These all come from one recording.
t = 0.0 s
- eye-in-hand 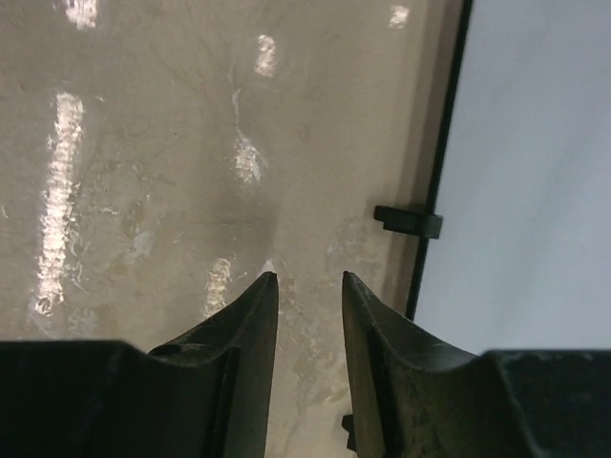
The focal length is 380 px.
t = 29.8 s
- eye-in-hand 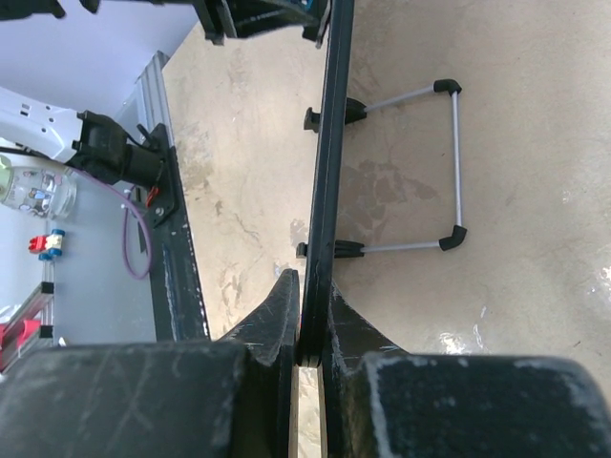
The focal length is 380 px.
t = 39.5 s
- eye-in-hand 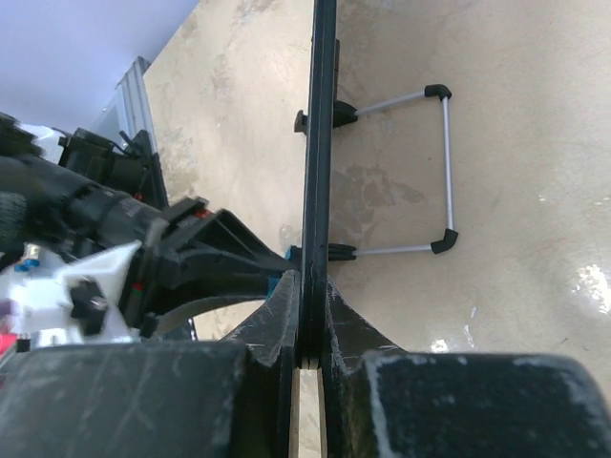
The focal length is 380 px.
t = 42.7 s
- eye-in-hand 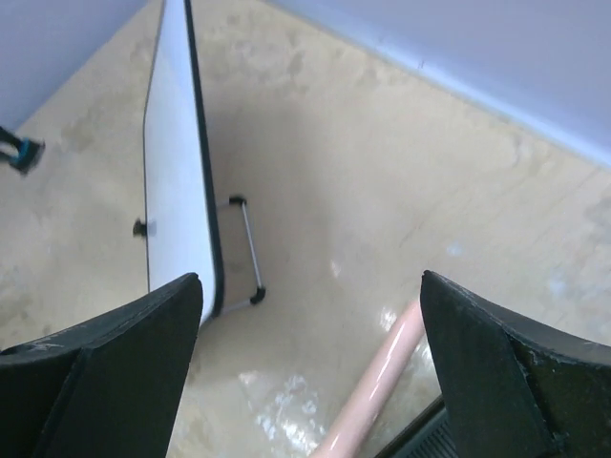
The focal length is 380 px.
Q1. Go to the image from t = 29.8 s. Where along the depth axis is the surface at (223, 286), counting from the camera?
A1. roughly 19.5 in

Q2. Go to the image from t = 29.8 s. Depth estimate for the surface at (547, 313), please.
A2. roughly 10.4 in

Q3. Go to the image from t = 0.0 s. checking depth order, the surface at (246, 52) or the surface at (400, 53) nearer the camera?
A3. the surface at (246, 52)

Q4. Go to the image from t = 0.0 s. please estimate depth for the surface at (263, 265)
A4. roughly 8.3 in

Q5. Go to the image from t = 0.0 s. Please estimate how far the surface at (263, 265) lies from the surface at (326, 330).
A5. roughly 2.4 in

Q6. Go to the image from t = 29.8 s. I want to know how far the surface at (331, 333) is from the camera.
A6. roughly 3.5 in

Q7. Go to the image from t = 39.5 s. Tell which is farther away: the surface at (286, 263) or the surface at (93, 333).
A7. the surface at (286, 263)

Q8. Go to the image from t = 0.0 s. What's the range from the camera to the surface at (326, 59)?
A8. roughly 7.6 in

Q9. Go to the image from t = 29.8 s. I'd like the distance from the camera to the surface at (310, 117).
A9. roughly 17.1 in

